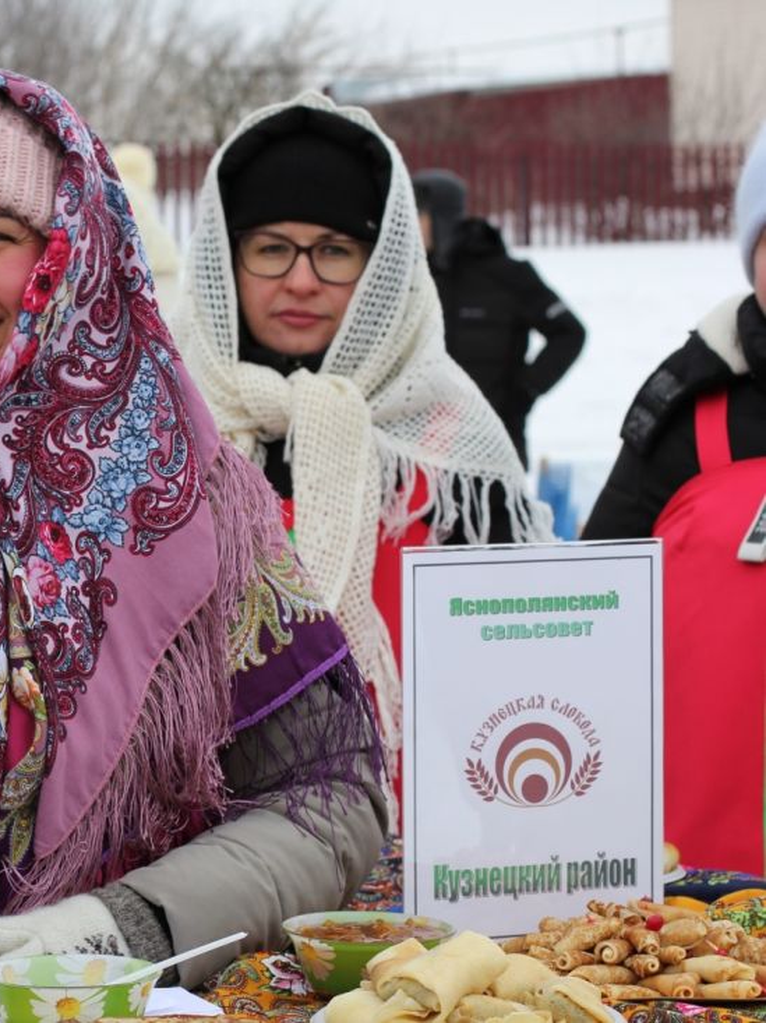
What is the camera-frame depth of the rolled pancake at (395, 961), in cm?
322.6
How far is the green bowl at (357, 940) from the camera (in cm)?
335.1
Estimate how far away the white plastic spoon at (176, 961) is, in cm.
320.5
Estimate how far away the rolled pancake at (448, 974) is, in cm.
318.0
